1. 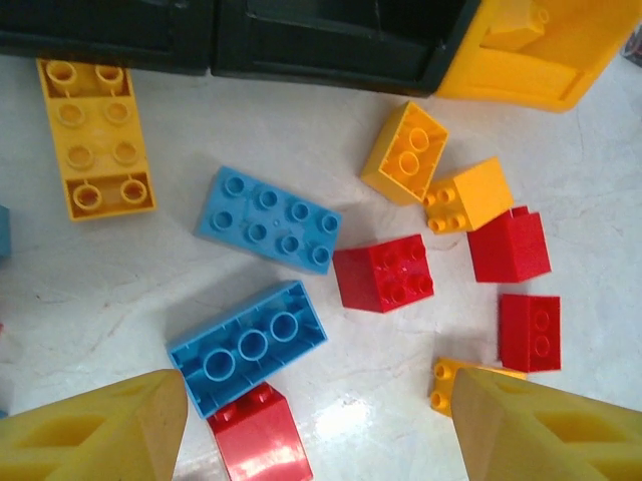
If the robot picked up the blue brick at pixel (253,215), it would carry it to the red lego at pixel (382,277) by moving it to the right in the frame.
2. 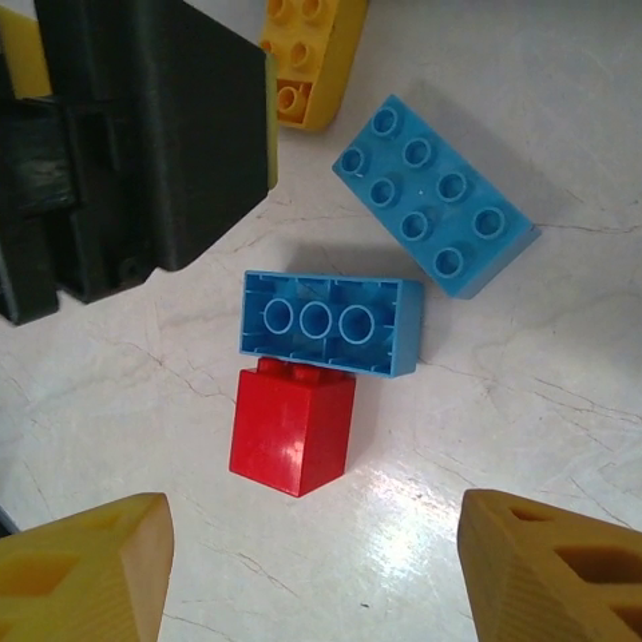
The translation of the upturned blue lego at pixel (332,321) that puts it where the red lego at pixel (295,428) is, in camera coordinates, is 13 mm left, 36 mm down and 2 mm back.
